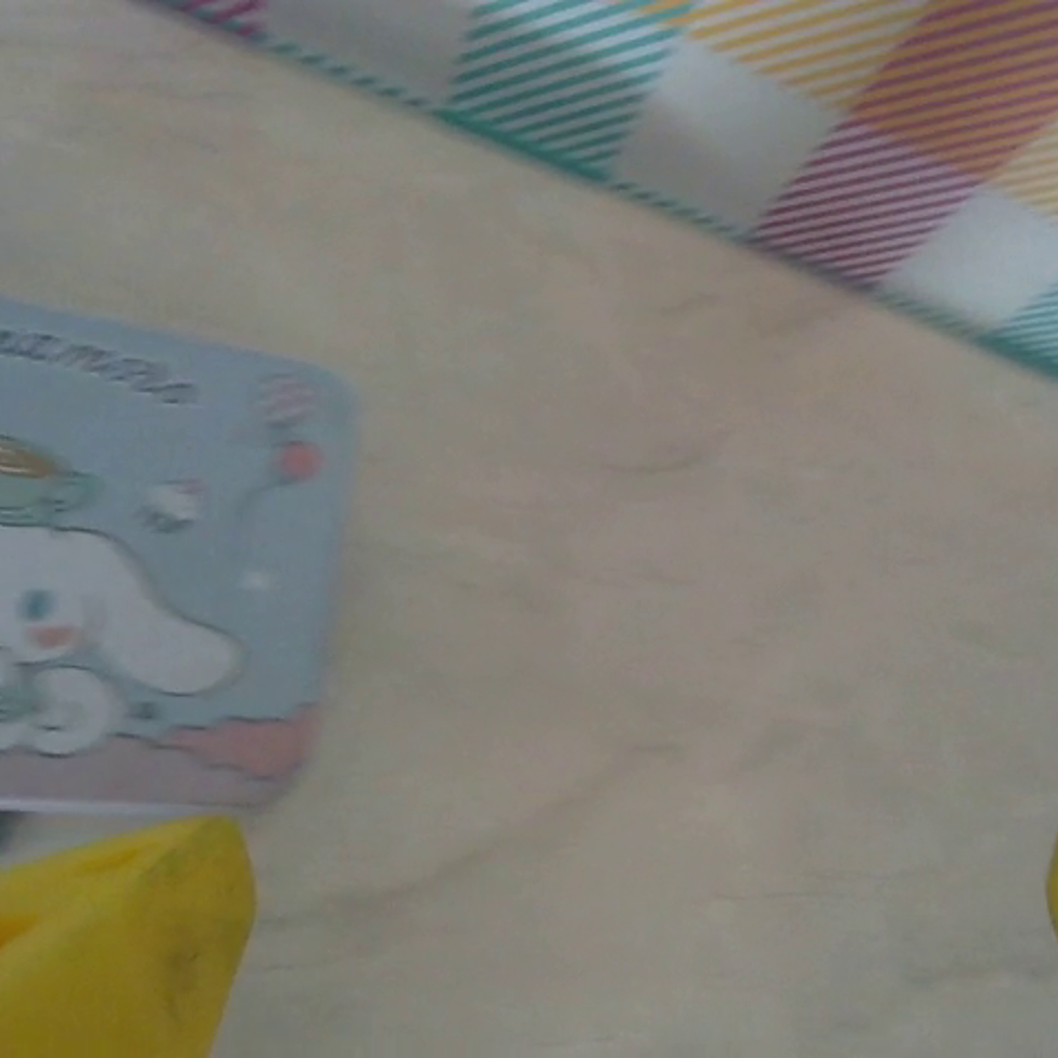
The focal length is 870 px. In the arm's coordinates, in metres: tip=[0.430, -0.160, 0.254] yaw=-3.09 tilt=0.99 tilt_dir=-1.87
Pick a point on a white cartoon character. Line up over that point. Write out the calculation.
White cartoon character: at (45, 596)
Going straight down, the gripper lands at: (321, 920)
Error right in the image ≈ -0.086 m
Error up in the image ≈ 0.071 m
Image right, in the arm's axes = (cos(yaw), sin(yaw)) = (cos(-3.09), sin(-3.09)) = (-0.999, -0.052)
Image up, in the arm's axes = (-sin(yaw), cos(yaw)) = (0.052, -0.999)
Move = error right · image right + error up · image up = -0.086 · (-0.999, -0.052) + 0.071 · (0.052, -0.999) = (0.090, -0.066) m
New position = tip + move = (0.430, -0.160) + (0.090, -0.066) = (0.520, -0.226) m
Length of the move = √(0.090² + (-0.066)²) = 0.112 m
Lined up before the move (within 0.02 m)? 0.112 ≥ 0.02, so no
